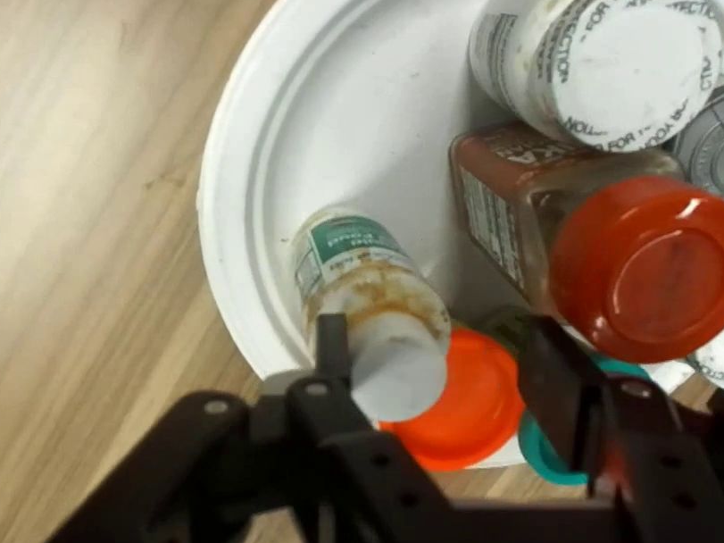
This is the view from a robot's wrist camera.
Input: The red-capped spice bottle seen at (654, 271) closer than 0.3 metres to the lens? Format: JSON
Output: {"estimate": true}
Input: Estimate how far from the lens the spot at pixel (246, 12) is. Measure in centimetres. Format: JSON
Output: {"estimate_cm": 22.1}
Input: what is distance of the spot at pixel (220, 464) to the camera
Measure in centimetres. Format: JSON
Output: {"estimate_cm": 10.7}
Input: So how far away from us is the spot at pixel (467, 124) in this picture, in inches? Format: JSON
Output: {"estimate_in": 9.6}
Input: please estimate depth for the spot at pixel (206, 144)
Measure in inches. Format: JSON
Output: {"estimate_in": 8.5}
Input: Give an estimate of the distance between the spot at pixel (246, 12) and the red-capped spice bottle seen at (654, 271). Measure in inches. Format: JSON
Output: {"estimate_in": 6.0}
